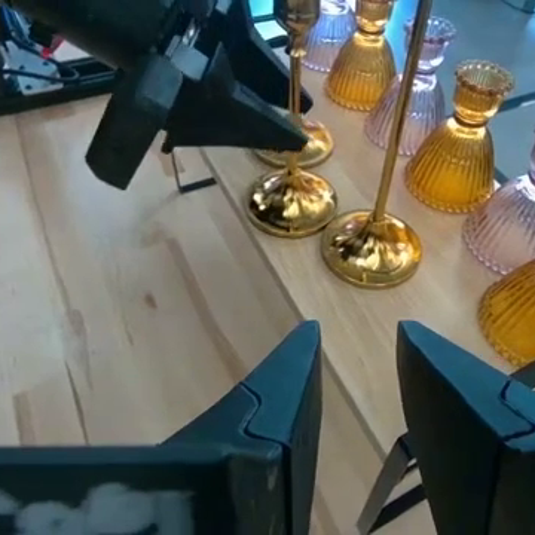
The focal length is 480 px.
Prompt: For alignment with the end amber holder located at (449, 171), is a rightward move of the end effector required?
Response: yes

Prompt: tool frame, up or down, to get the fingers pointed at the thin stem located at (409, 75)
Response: up

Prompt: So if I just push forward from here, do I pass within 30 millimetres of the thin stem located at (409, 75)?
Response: no

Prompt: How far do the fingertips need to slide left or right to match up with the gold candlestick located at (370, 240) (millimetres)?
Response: right 19 millimetres

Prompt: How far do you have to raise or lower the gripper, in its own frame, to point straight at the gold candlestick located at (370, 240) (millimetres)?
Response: down 39 millimetres

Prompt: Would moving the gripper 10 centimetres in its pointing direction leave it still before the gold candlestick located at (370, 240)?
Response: yes

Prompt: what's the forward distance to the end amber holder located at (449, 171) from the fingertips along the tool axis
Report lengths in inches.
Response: 10 inches

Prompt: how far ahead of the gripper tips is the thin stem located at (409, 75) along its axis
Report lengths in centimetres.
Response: 17 centimetres

